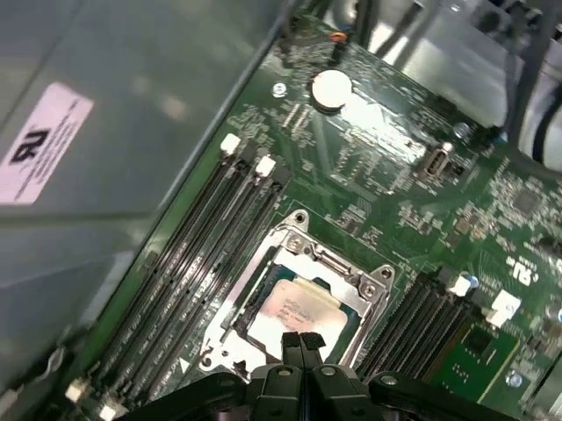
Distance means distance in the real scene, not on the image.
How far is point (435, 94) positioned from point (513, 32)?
63mm

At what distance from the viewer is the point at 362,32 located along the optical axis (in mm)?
196

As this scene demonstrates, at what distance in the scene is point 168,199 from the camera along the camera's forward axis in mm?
184

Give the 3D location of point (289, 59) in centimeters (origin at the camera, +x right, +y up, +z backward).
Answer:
(0.6, 8.4, -18.7)

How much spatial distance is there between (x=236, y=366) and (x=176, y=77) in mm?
146

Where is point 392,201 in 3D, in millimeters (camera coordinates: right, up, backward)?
(62, 7, -189)

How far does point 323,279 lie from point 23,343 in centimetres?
13.4

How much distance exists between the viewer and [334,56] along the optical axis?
0.185 metres

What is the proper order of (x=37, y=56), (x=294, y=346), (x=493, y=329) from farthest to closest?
(x=493, y=329)
(x=294, y=346)
(x=37, y=56)

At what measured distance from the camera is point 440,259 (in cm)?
19.0

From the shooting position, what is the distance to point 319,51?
0.187m

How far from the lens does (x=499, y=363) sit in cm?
15.8

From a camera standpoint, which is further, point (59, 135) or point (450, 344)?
point (450, 344)

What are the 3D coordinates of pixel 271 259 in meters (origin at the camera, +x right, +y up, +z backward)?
(-0.004, -0.024, -0.185)

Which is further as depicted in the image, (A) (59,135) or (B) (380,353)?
(B) (380,353)

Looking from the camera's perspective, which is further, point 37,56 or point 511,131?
point 511,131

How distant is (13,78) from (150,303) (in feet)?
0.482

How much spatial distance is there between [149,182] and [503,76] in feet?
0.672

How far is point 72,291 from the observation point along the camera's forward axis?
5.87 inches

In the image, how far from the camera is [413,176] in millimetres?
189

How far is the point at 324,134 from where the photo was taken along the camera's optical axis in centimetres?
18.8

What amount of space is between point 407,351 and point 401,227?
0.221ft

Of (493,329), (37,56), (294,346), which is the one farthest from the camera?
(493,329)
